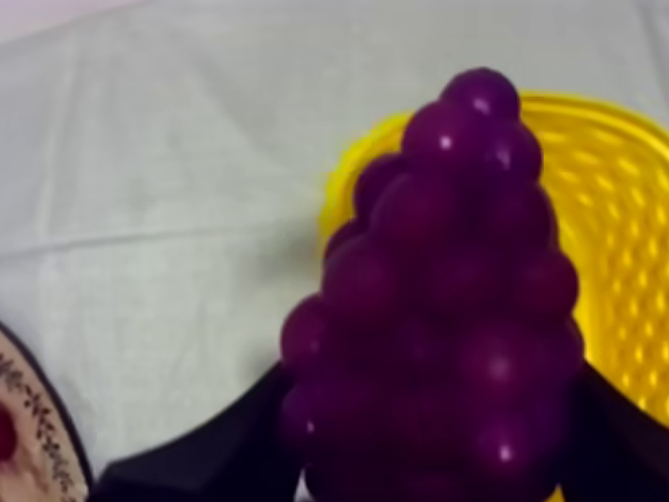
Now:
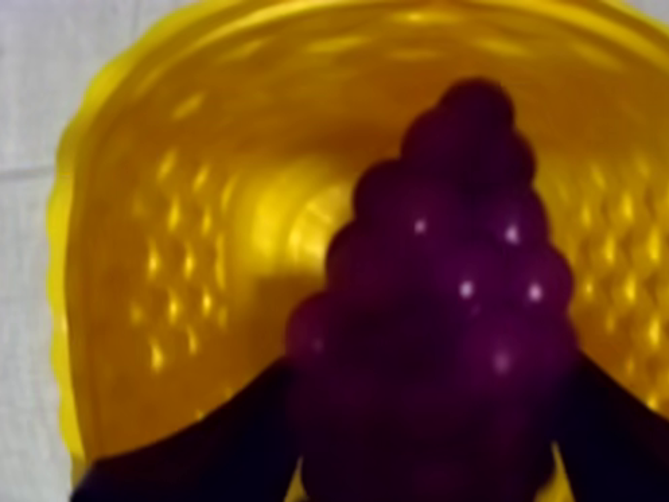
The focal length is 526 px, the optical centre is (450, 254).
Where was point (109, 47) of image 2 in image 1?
[261, 149]
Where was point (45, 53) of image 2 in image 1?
[206, 151]
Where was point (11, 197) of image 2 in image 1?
[184, 255]
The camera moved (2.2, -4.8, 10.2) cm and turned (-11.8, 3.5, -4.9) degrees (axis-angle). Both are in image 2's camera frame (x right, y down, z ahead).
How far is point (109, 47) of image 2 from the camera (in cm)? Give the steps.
Same point in image 1: (261, 149)
Lens distortion: too large to triangulate
Depth by eye ≈ 18.5 cm
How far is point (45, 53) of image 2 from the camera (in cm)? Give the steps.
Same point in image 1: (206, 151)
Lens distortion: too large to triangulate
Depth by eye ≈ 17.9 cm
